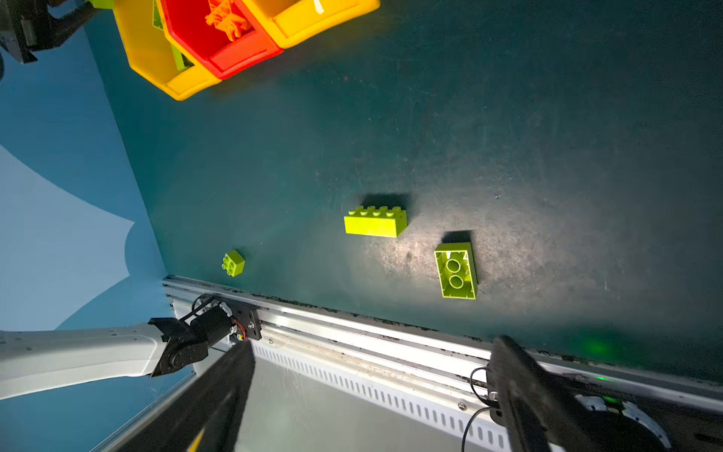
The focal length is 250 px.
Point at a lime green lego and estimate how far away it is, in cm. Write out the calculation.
Position in the image: (455, 261)
Endpoints: (452, 243), (460, 298)
Apparent span = √((460 - 452)² + (298 - 243)²) = 56 px
Real span ≈ 5.2 cm
Distance from the camera = focal length · real span / apparent span = 250 · 5.2 / 56 = 23.2 cm
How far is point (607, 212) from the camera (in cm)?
19.7
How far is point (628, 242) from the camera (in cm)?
19.5
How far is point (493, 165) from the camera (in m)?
0.228
